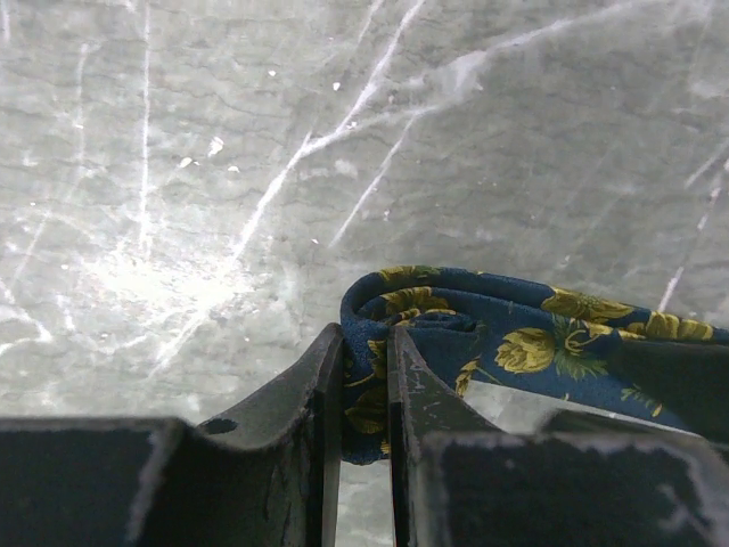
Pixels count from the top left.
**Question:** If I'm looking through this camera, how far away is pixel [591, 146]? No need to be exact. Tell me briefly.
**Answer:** Roughly 18 centimetres.

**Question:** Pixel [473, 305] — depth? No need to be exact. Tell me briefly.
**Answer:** 19 centimetres, roughly.

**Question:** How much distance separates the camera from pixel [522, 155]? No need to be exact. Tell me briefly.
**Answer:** About 19 centimetres.

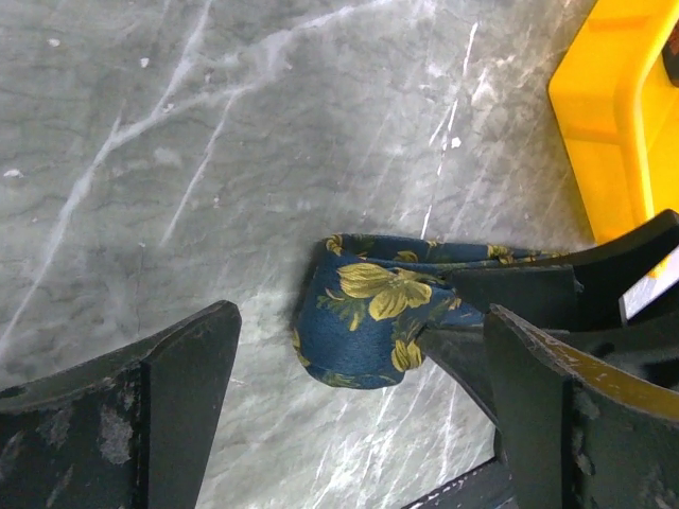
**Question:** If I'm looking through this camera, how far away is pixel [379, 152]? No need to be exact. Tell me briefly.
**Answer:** Roughly 22 centimetres.

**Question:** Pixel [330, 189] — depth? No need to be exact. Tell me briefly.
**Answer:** 21 centimetres, roughly.

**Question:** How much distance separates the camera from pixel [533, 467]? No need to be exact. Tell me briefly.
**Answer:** About 10 centimetres.

